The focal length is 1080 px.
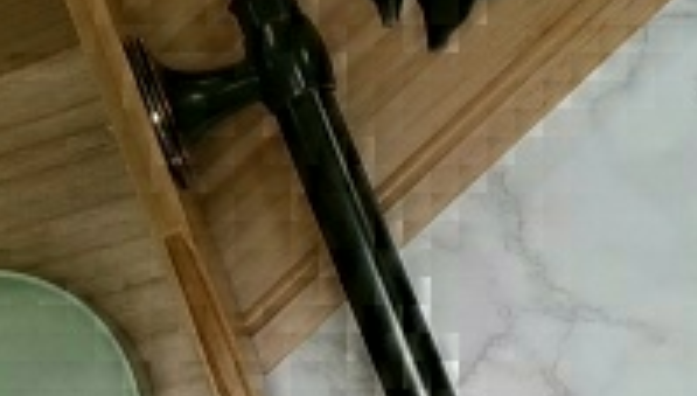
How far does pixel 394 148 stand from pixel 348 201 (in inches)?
3.24

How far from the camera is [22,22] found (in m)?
0.38

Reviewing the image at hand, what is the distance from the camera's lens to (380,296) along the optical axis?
0.36 meters

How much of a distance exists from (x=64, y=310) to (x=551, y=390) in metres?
0.20

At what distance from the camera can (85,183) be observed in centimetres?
41.9

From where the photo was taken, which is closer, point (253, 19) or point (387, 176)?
point (253, 19)

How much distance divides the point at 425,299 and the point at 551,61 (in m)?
0.11

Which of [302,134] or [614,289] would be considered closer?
[302,134]

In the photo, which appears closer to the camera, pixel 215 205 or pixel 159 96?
pixel 159 96

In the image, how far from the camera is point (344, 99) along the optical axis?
44.4 centimetres

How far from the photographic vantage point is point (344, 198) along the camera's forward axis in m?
0.37

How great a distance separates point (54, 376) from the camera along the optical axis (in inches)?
16.09

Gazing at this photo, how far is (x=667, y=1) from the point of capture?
46.7 centimetres

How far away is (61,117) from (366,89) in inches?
4.87

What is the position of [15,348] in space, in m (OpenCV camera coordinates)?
(-0.129, 0.059, 0.409)

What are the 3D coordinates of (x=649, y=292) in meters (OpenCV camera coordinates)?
(0.121, 0.039, 0.459)

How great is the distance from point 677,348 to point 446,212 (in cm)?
10.6

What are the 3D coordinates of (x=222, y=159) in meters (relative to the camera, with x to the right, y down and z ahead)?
(-0.051, -0.016, 0.439)

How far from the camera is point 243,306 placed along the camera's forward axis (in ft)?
1.42

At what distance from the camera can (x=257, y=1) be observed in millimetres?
375

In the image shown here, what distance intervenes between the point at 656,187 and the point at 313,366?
0.519 ft
